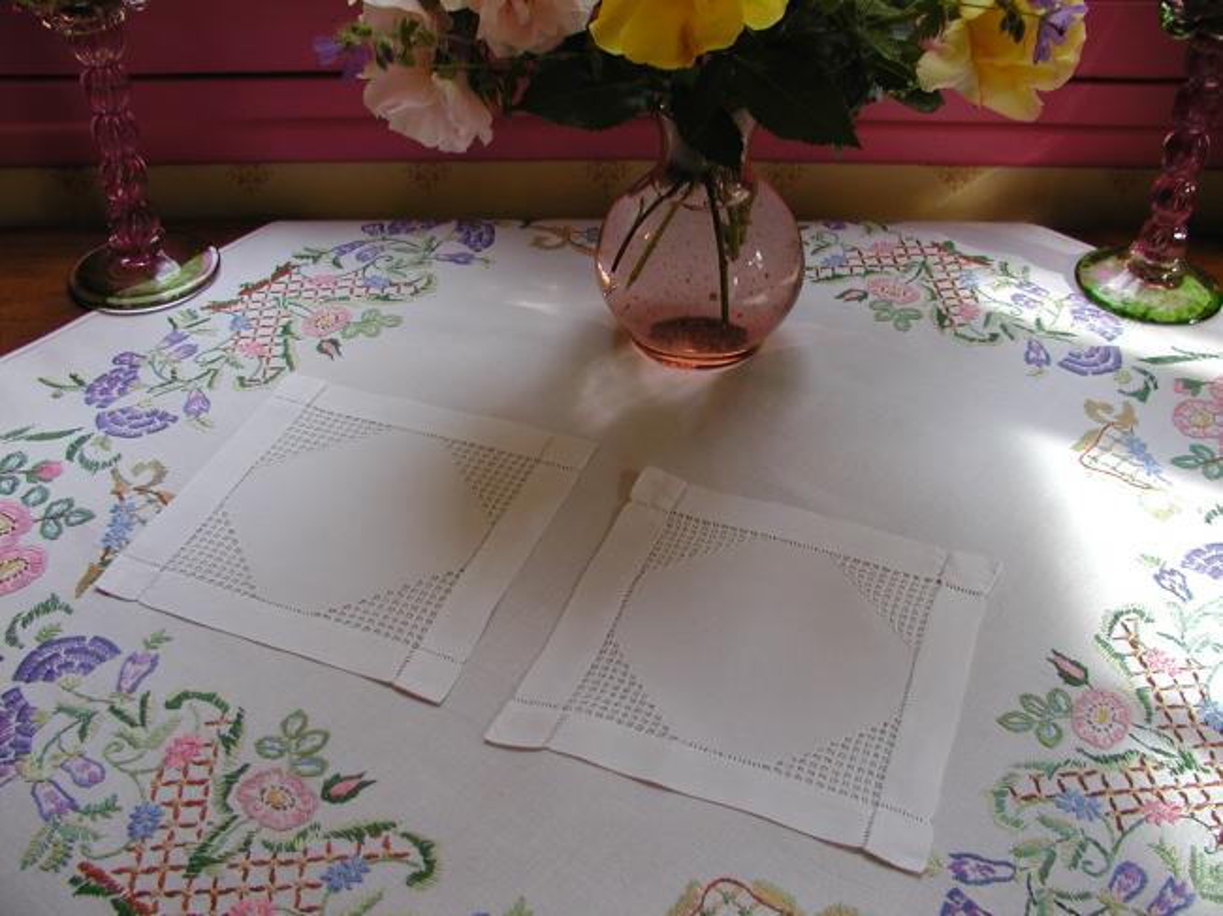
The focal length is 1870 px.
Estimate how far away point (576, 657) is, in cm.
100.0
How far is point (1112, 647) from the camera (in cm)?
100.6
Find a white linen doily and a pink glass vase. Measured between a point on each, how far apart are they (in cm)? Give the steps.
White linen doily: pixel (764, 664), depth ≈ 98.9 cm
Pink glass vase: pixel (698, 258), depth ≈ 112.0 cm
Offset in the image plane ≈ 23.1 cm
Depth offset = 112.0 - 98.9 = 13.1 cm
Straight-line distance = √(offset in the image plane² + depth offset²) = √(23.1² + 13.1²) = 26.6 cm
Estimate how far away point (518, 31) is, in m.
0.963
